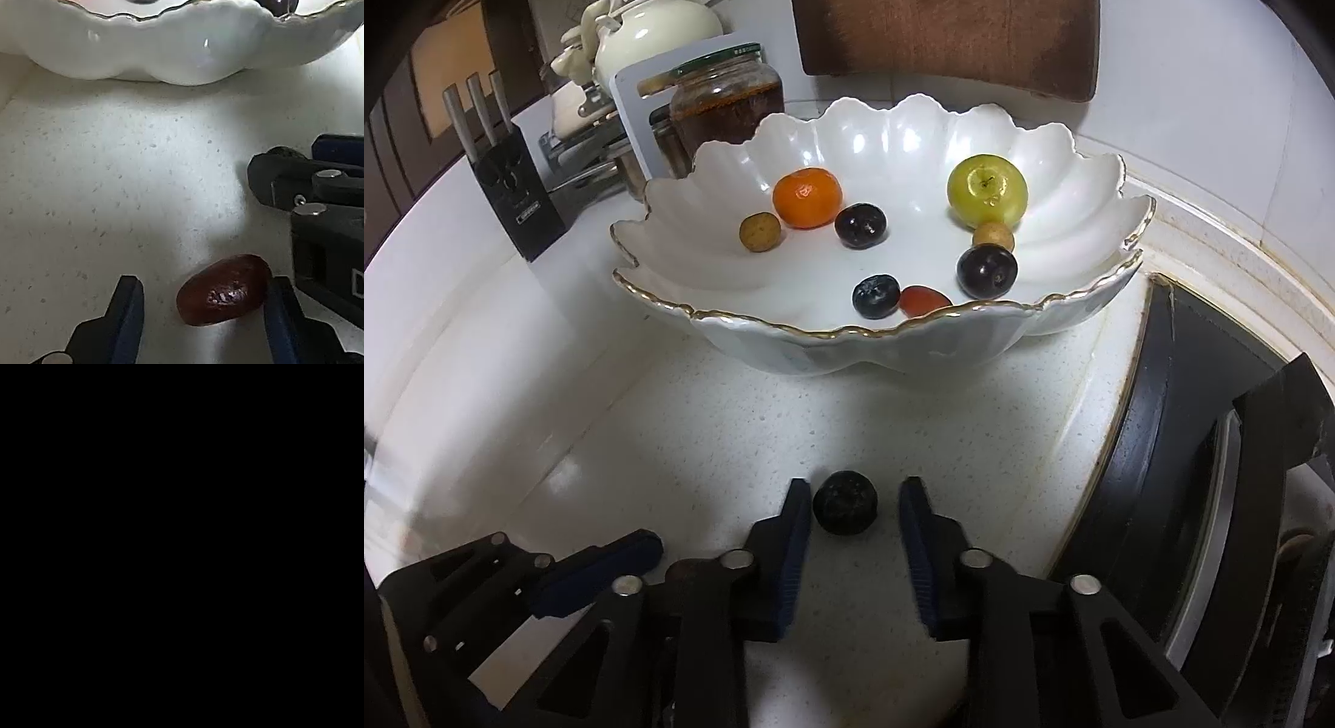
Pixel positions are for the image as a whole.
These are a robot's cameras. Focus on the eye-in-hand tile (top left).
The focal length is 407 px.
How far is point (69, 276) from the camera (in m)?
0.131
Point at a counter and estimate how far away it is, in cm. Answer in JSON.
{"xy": [50, 198], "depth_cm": 15.0}
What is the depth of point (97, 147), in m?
0.168
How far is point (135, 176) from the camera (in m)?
0.160
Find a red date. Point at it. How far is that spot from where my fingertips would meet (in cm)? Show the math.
Where the fingertips would meet: at (202, 289), depth ≈ 13.1 cm
Red date: at (221, 297), depth ≈ 11.9 cm
Forward = object depth - fingertip depth = 11.9 - 13.1 = -1.2 cm
Right of the fingertips ≈ 0.6 cm
Down from the fingertips ≈ -0.1 cm
Total distance = √(forward² + right² + down²) = √((-1.2)² + 0.6² + (-0.1)²) = 1.3 cm
